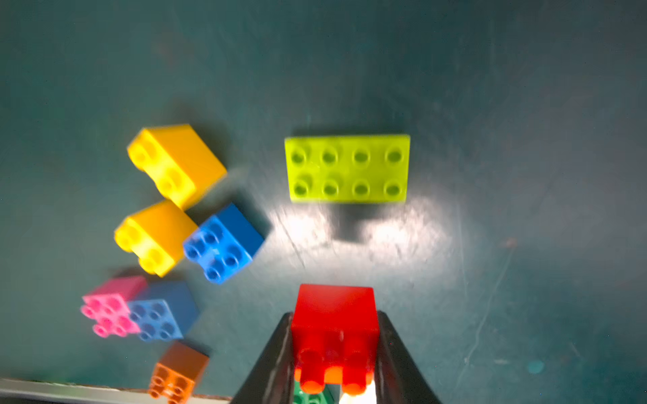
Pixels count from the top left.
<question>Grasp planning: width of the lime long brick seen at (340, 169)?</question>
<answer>I'd estimate 3.2 centimeters.</answer>
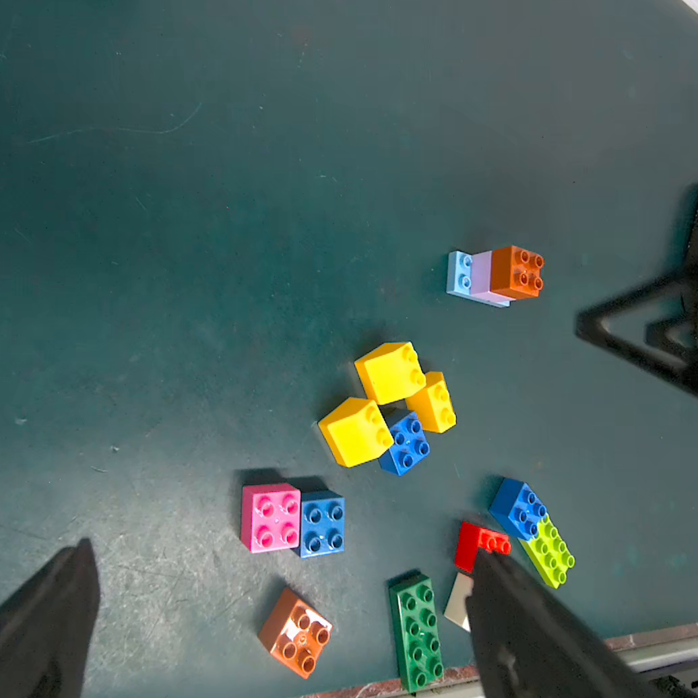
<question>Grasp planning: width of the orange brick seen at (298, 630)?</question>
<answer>I'd estimate 3.8 centimeters.</answer>
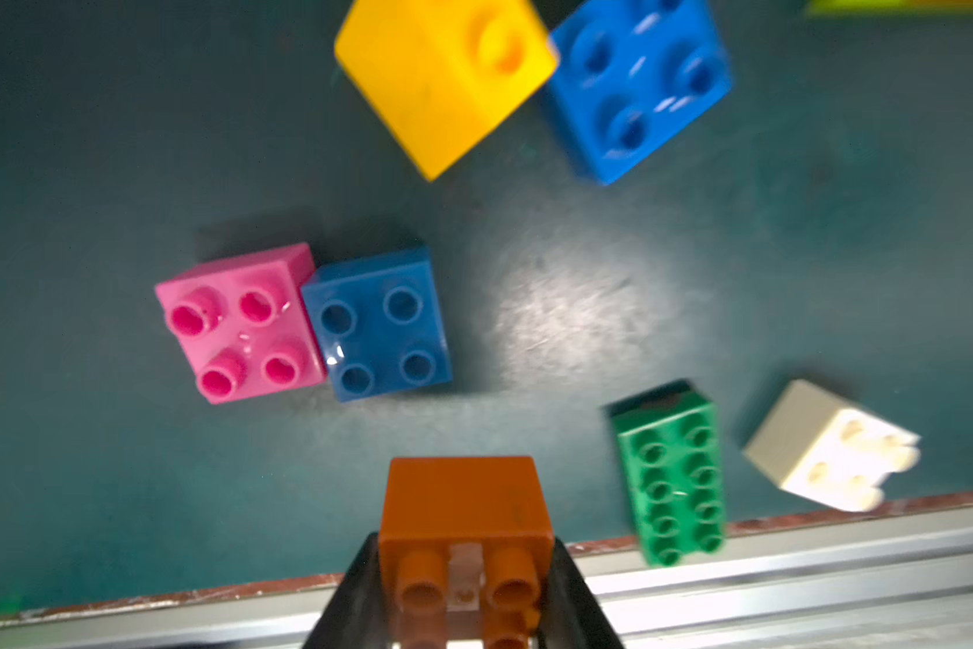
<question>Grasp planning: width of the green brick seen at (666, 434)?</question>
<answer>I'd estimate 3.2 centimeters.</answer>
